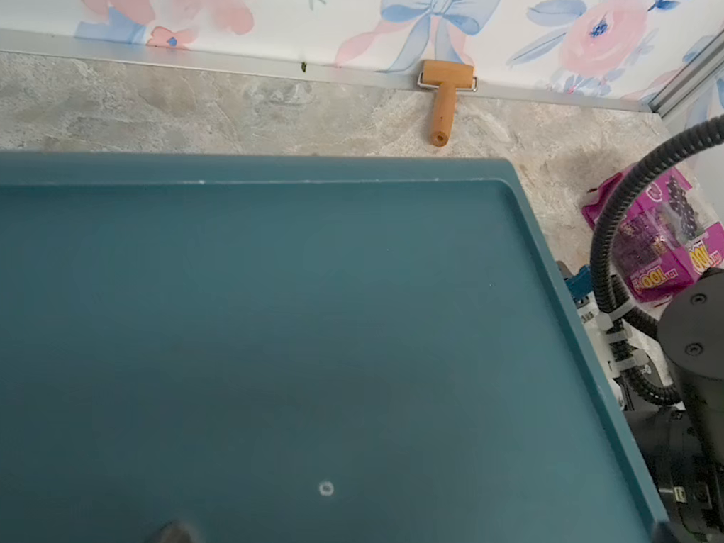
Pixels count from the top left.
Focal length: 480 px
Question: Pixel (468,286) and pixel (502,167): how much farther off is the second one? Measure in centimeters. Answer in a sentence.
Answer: The depth gap between pixel (468,286) and the farther pixel (502,167) is 2.5cm.

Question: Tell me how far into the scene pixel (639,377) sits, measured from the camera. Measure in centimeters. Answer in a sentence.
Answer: Seen from the camera, pixel (639,377) lies at a depth of 26.0cm.

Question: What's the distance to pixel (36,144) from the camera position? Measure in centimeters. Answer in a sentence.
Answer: The scene depth at pixel (36,144) is 36.7cm.

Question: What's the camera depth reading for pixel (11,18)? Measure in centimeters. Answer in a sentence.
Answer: The distance between the lens and pixel (11,18) is 41.0cm.

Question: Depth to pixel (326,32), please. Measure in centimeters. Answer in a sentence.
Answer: In this image, the depth of pixel (326,32) is roughly 49.9cm.

